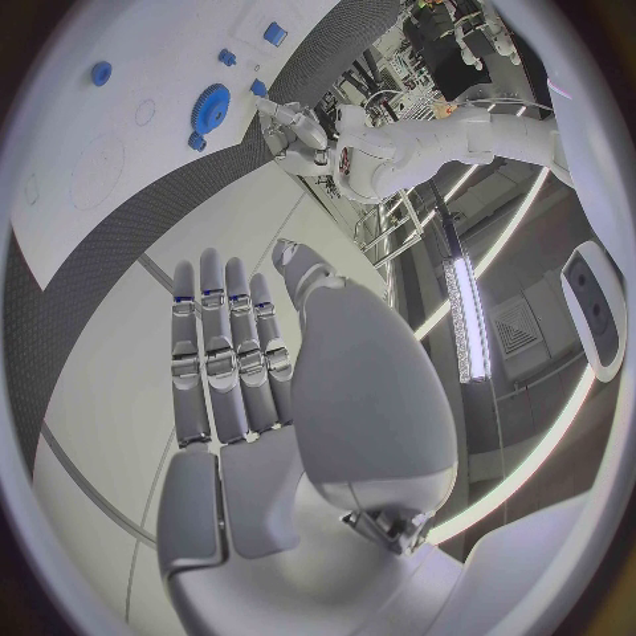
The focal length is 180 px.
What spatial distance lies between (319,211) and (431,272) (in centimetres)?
207.7

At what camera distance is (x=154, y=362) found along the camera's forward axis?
2.490 ft

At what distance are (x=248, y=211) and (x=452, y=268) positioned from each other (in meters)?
1.210

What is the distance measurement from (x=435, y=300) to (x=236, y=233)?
258.6cm

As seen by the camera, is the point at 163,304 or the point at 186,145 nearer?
the point at 186,145

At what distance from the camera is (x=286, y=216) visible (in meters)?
1.342

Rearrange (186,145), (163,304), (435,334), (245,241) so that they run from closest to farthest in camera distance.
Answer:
(186,145), (163,304), (245,241), (435,334)

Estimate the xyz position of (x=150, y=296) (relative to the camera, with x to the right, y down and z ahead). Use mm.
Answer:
(-810, -85, 681)

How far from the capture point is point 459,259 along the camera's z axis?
1.740ft

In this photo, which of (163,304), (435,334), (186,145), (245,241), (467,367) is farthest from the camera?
(435,334)

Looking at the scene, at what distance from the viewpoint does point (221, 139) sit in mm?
245

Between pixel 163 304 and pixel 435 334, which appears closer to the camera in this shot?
pixel 163 304

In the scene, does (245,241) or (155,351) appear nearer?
(155,351)

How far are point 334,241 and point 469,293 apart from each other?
1.082m

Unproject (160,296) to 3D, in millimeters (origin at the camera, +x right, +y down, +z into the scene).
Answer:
(-771, -87, 723)

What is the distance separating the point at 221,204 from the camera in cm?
97.1

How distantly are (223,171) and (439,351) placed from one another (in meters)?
2.643

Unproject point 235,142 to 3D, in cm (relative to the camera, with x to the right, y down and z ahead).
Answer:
(-16.3, -29.9, 29.2)

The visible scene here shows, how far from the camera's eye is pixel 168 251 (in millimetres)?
743

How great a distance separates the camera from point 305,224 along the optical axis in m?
1.402

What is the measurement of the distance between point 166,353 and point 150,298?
0.271 meters

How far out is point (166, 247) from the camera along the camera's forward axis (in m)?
0.731

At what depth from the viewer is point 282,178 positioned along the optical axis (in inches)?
47.78
